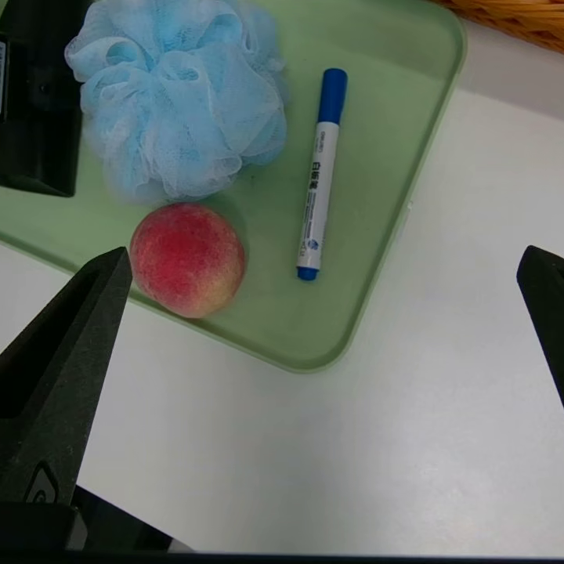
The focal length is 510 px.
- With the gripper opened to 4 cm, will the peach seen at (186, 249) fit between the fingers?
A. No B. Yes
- A.
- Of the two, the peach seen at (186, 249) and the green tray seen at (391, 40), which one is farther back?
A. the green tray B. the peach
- A.
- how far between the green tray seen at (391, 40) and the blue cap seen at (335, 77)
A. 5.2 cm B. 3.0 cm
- A.
